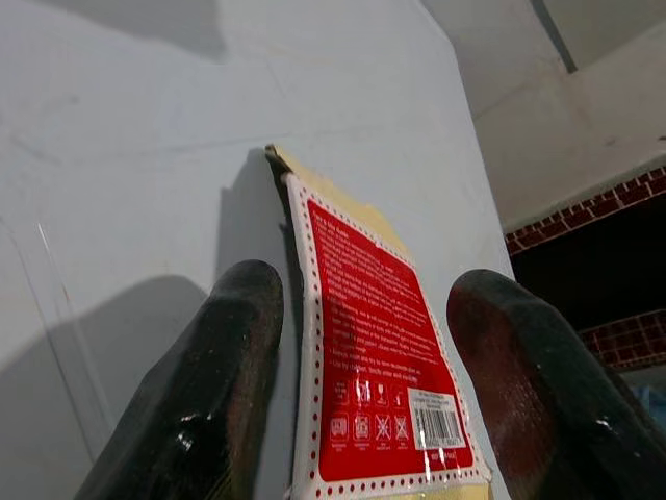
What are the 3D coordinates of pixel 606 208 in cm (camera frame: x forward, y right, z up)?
(84.0, 53.7, 7.9)

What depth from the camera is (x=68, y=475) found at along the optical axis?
7.3 centimetres

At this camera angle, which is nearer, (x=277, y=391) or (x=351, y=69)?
(x=277, y=391)

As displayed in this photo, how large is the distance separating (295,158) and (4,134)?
0.097 metres

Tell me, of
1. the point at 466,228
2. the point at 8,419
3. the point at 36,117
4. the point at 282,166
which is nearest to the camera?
the point at 8,419

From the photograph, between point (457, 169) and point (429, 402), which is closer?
point (429, 402)

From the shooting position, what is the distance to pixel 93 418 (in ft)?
0.260

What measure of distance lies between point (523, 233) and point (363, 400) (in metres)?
0.881

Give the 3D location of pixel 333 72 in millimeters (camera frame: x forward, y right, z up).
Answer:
(241, -2, 100)

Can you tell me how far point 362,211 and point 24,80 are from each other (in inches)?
4.74

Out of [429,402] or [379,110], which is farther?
[379,110]

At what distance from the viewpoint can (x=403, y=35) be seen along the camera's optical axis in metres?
0.407

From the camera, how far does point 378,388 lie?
11.8 centimetres

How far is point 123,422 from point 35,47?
0.096 metres

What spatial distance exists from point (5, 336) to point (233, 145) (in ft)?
0.296

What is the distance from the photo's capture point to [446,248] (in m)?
0.262

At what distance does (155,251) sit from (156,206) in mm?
13

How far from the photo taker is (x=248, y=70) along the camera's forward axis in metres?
0.174

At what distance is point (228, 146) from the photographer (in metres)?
0.143

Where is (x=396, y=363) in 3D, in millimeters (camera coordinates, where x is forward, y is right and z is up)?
(131, 19, -36)

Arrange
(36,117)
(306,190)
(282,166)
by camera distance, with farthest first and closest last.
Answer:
1. (282,166)
2. (306,190)
3. (36,117)

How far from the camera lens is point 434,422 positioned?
0.133 m

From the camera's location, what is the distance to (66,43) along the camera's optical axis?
11.2cm
